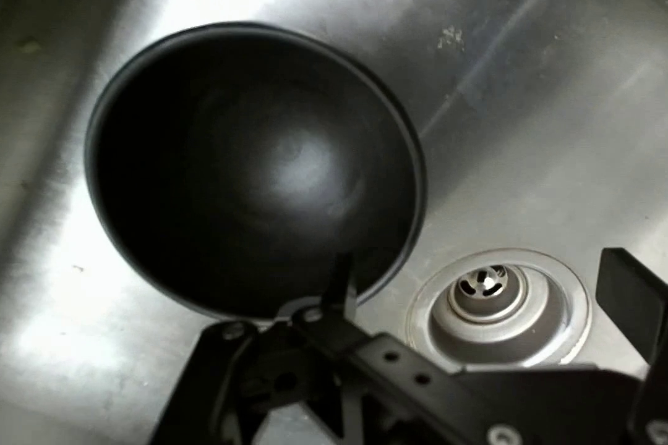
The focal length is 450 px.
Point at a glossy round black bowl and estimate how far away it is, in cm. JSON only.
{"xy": [254, 161], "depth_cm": 21.3}
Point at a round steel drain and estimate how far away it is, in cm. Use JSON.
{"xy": [499, 317], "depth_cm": 32.3}
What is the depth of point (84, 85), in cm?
19.7
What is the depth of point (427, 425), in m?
0.074
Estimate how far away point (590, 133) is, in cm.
22.6
